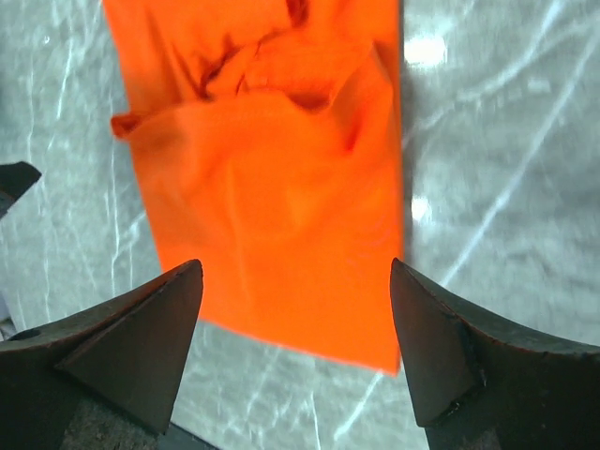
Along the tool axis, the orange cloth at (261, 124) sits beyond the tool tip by 9cm.
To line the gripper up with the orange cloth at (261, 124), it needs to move 2cm left.
